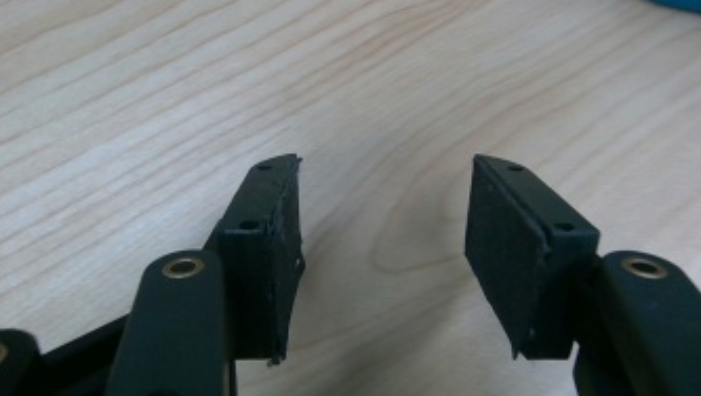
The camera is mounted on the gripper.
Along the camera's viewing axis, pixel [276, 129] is 13cm out.
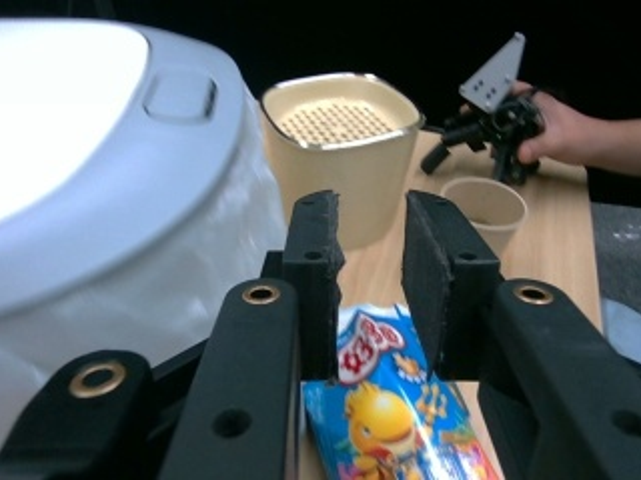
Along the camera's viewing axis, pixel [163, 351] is 12cm out.
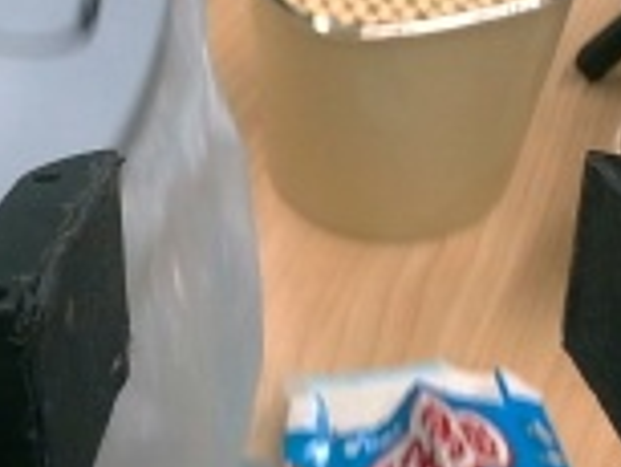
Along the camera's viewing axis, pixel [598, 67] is 52cm out.
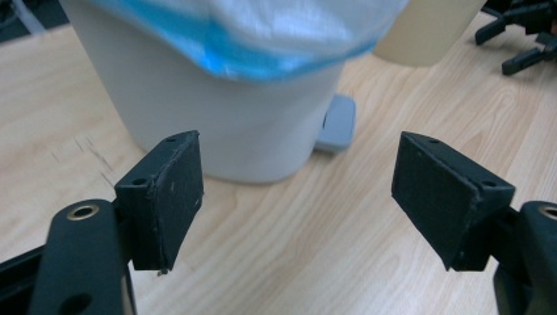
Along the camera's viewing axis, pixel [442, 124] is 32cm out.
